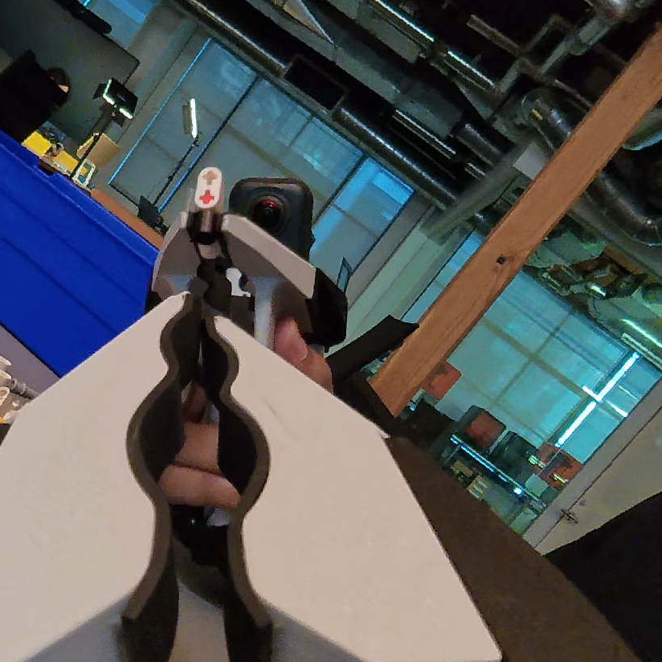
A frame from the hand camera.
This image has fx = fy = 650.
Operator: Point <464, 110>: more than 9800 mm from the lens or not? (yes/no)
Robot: No.
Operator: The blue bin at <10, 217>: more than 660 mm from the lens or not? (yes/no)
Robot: No.
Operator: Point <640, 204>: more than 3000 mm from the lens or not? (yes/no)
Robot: Yes.
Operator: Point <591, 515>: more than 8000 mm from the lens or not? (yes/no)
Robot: No.
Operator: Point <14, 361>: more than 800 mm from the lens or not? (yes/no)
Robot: No.
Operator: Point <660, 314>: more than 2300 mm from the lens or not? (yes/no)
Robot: Yes.
